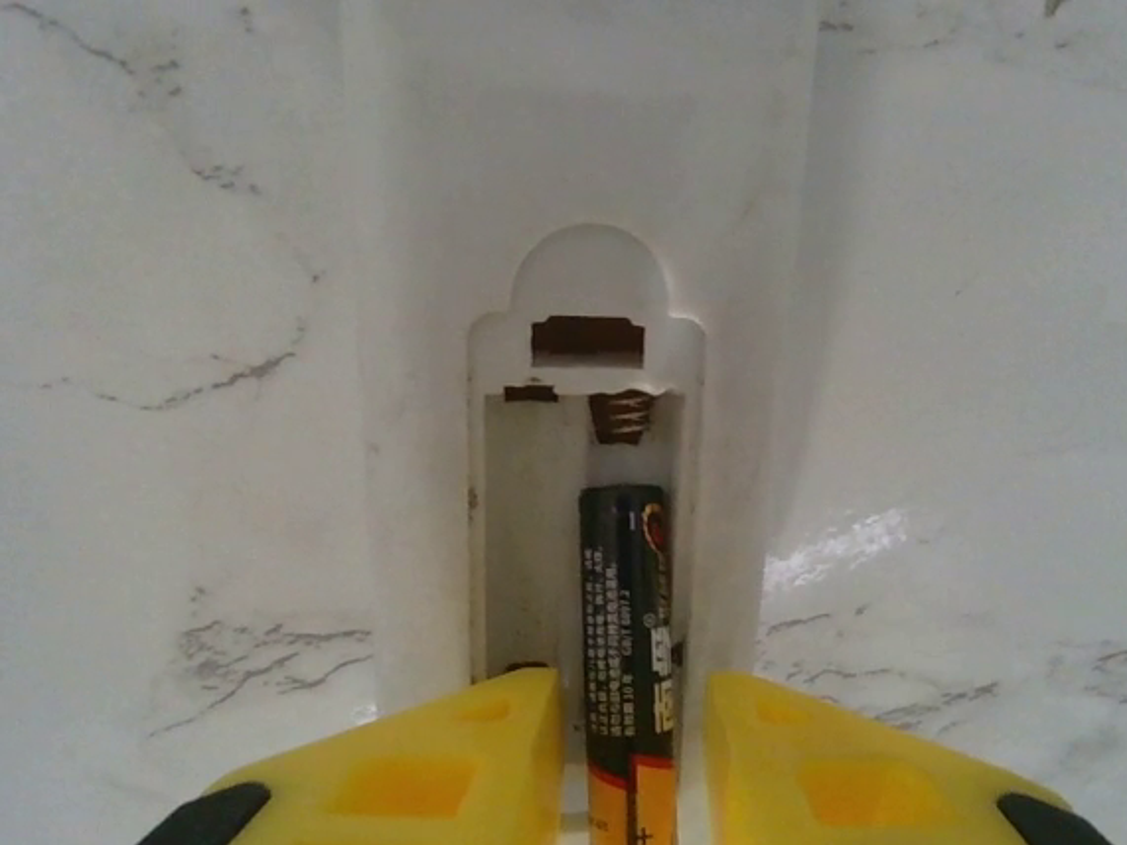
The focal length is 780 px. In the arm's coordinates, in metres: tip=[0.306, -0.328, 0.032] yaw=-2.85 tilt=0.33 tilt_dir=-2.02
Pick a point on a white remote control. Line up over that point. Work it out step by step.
White remote control: at (595, 220)
Going straight down, the gripper lands at: (636, 711)
Offset right in the picture ~ -0.005 m
Offset up in the picture ~ 0.057 m
Picture right, in the arm's axes = (cos(yaw), sin(yaw)) = (cos(-2.85), sin(-2.85)) = (-0.958, -0.287)
Picture up, in the arm's axes = (-sin(yaw), cos(yaw)) = (0.287, -0.958)
Move = offset right * picture right + offset up * picture up = -0.005 * (-0.958, -0.287) + 0.057 * (0.287, -0.958) = (0.021, -0.053) m
Goal = tip + move = (0.306, -0.328) + (0.021, -0.053) = (0.327, -0.381) m
Length of the move = sqrt(0.021**2 + (-0.053)**2) = 0.057 m
Lined up already (within 0.02 m)? 0.057 >= 0.02, so no
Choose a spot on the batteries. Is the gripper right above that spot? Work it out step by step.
Batteries: at (628, 632)
Going straight down, the gripper lands at: (636, 711)
Offset right in the picture ~ -0.002 m
Offset up in the picture ~ 0.012 m
Picture right, in the arm's axes = (cos(yaw), sin(yaw)) = (cos(-2.85), sin(-2.85)) = (-0.958, -0.287)
Picture up, in the arm's axes = (-sin(yaw), cos(yaw)) = (0.287, -0.958)
Move = offset right * picture right + offset up * picture up = -0.002 * (-0.958, -0.287) + 0.012 * (0.287, -0.958) = (0.005, -0.011) m
Goal = tip + move = (0.306, -0.328) + (0.005, -0.011) = (0.311, -0.339) m
Length of the move = sqrt(0.005**2 + (-0.011)**2) = 0.012 m
Lined up (within 0.02 m)? 0.012 < 0.02, so yes
